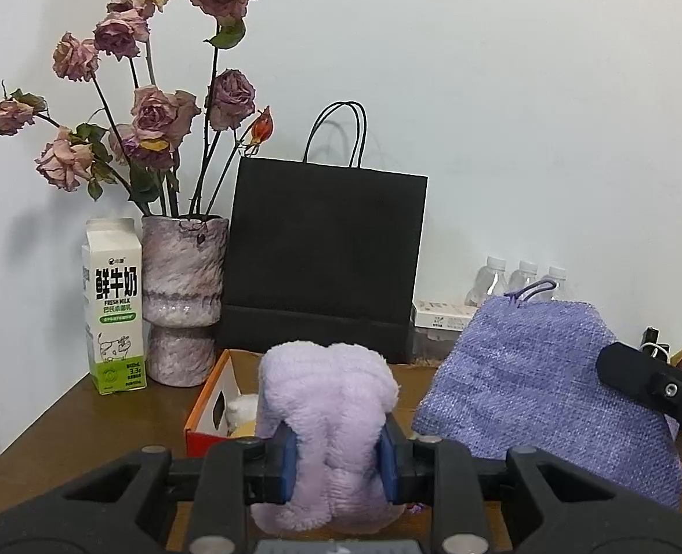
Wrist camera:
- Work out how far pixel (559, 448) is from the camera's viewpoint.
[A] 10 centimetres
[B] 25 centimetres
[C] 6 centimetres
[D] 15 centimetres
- D
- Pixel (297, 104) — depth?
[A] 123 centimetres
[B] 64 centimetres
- B
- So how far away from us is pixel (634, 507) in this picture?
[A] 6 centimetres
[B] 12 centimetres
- A
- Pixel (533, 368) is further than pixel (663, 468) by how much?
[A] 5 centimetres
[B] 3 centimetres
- A
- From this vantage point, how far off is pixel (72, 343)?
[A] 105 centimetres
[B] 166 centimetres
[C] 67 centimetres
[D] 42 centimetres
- C
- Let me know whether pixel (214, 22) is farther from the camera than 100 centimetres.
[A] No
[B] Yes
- A
